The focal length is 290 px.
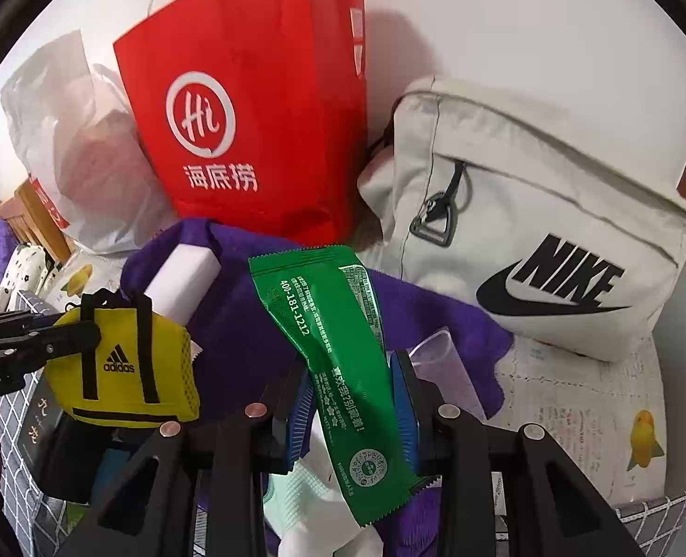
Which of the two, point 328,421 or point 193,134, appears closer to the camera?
point 328,421

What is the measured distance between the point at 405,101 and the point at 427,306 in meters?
0.162

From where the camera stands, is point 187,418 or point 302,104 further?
point 302,104

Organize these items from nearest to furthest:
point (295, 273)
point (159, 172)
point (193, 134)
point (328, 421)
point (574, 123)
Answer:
point (328, 421) < point (295, 273) < point (574, 123) < point (193, 134) < point (159, 172)

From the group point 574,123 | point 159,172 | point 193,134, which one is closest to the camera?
point 574,123

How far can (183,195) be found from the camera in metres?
0.286

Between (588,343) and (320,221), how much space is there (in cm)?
26.9

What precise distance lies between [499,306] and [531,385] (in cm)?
7.7

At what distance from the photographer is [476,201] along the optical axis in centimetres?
17.8

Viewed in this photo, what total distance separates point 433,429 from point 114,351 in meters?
0.176

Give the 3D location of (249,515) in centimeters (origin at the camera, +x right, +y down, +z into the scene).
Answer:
(-2.0, 4.8, 4.2)

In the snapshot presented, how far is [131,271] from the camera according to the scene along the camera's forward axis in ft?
0.805

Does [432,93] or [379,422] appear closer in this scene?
[379,422]

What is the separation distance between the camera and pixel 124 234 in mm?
293

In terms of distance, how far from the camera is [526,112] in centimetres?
14.6

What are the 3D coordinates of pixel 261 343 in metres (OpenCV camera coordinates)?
(-0.067, 0.053, 0.226)

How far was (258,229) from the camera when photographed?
11.03 inches

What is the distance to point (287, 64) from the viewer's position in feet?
0.496

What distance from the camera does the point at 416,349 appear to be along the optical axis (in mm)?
203

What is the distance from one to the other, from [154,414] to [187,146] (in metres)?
0.230

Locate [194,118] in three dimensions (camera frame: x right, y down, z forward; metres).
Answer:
(-0.131, -0.140, 0.198)

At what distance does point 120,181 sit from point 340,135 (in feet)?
0.911

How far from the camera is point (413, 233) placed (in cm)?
20.7
